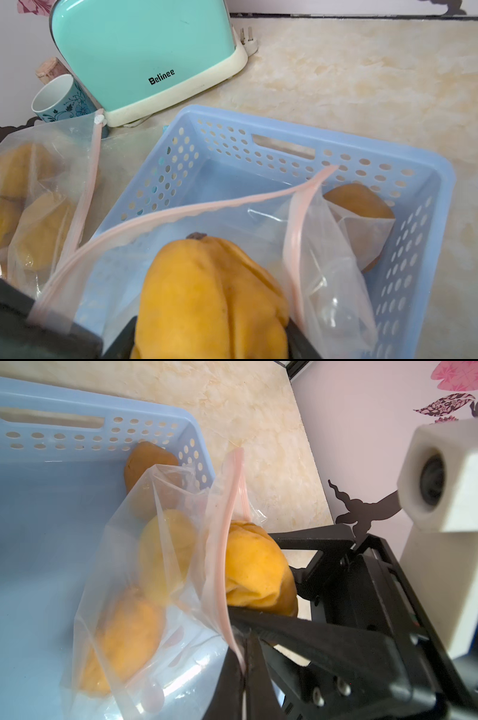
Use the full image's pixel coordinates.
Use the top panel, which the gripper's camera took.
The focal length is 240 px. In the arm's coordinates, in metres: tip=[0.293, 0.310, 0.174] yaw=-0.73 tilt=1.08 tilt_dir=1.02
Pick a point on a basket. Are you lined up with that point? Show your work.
Basket: at (442, 194)
Going straight down, the gripper lands at: (211, 328)
Gap right in the picture ~ 0.138 m
Gap up in the picture ~ 0.079 m
Picture right, in the arm's axes = (cos(yaw), sin(yaw)) = (cos(-0.73), sin(-0.73)) = (0.745, -0.667)
Picture up, in the arm's axes = (-sin(yaw), cos(yaw)) = (0.667, 0.745)
Move = gap right * picture right + gap up * picture up = 0.138 * (0.745, -0.667) + 0.079 * (0.667, 0.745) = (0.156, -0.033) m
New position = tip + move = (0.293, 0.310) + (0.156, -0.033) = (0.449, 0.277) m
Length of the move = sqrt(0.156**2 + (-0.033)**2) = 0.159 m
Lined up (within 0.02 m)? 0.159 >= 0.02, so no
